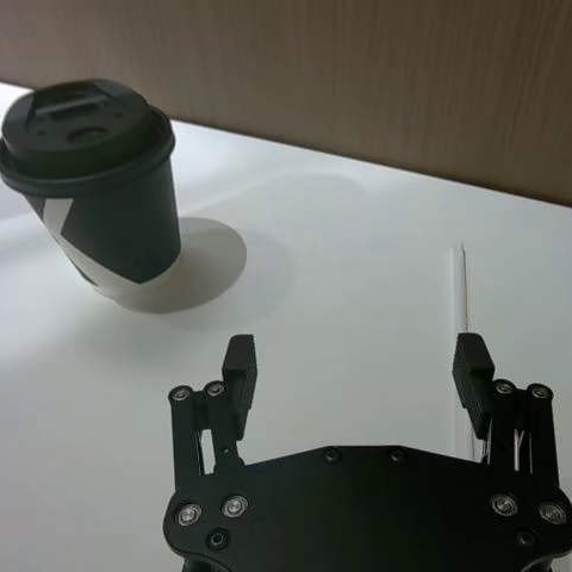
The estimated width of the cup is 8.6 centimetres.
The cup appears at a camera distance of 22.3 centimetres.
